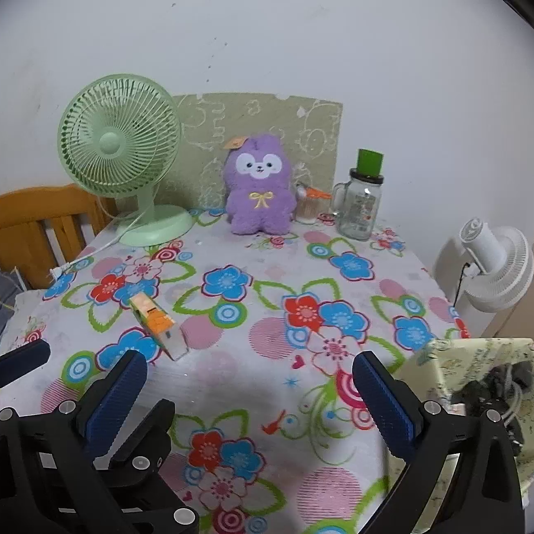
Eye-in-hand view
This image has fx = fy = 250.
Which one's nearer, the plush toy at 261,201 or the fan at 119,130? Answer: the fan
Would you mind estimating how wide the plush toy at 261,201 is (mm)? Answer: 124 mm
Could you tell me how far apart the fan at 119,130 and the plush toy at 261,201 really are (mm)? Answer: 284 mm
